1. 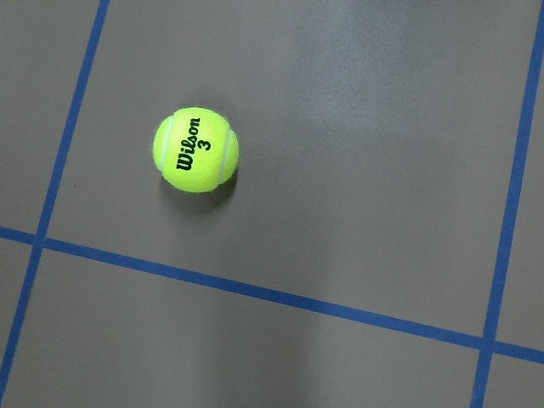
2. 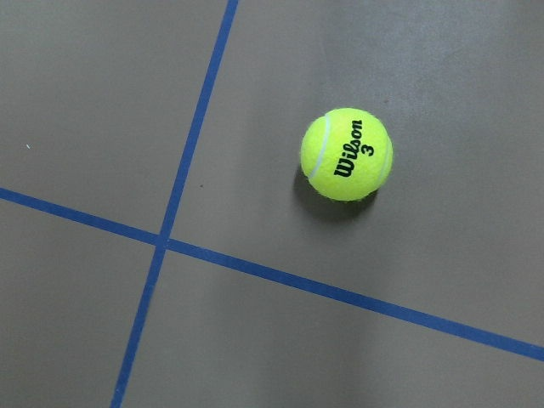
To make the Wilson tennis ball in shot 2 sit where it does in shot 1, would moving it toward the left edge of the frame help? yes
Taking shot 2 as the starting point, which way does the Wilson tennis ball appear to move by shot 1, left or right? left
